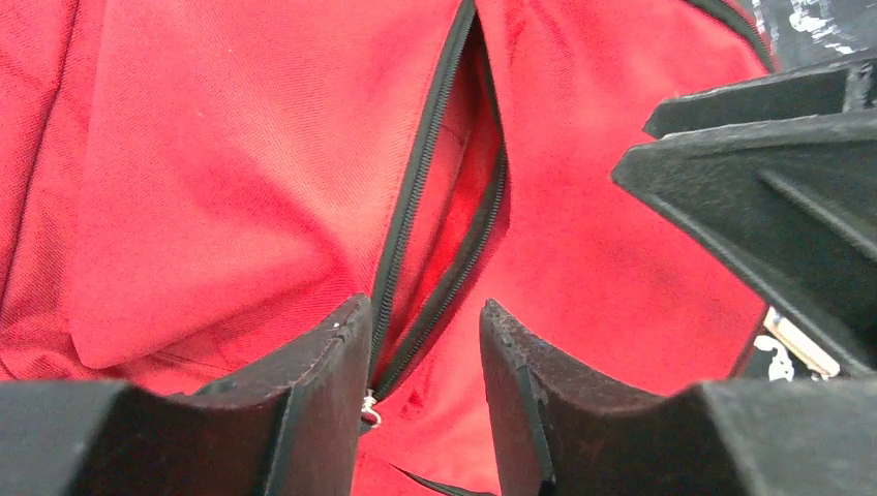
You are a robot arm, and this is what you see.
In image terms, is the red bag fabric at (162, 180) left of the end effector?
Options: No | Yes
Yes
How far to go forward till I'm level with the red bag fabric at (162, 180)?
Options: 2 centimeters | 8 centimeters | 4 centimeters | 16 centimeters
8 centimeters
